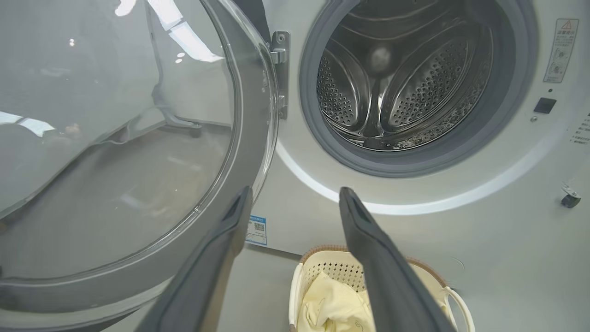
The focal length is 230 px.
[INFO] farther target (the surface at (345, 16), the surface at (401, 139)): The surface at (401, 139)
[INFO] farther target (the surface at (515, 264), the surface at (530, 209)): The surface at (515, 264)
[INFO] farther target (the surface at (478, 289), the surface at (442, 213)): The surface at (478, 289)
[INFO] the surface at (340, 121) depth (from camera): 40.7 cm
